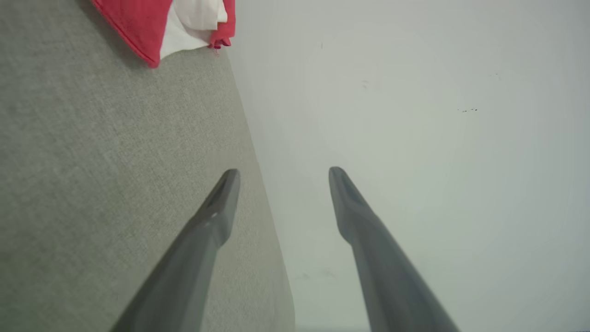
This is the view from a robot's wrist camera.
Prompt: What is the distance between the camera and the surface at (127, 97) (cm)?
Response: 15.0

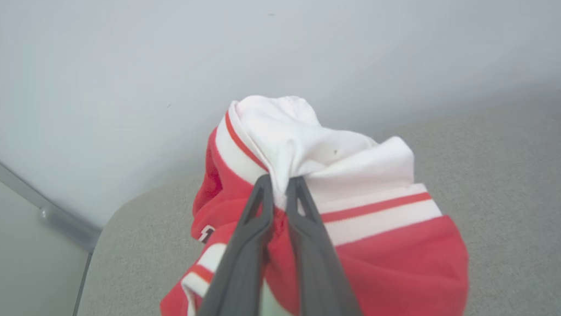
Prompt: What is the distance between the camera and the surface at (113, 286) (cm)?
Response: 31.3

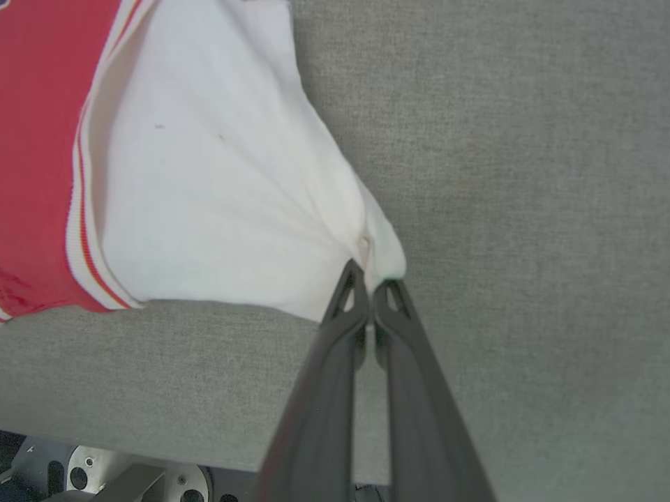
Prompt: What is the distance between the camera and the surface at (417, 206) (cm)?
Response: 14.5

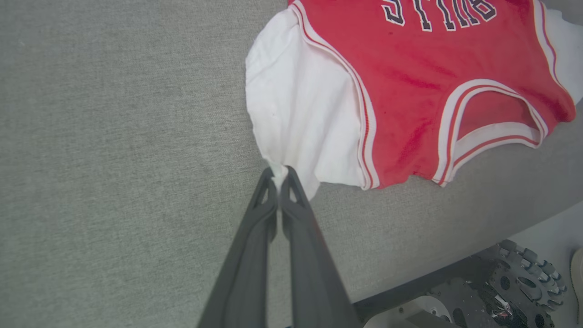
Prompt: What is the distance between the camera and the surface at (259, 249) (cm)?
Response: 6.5

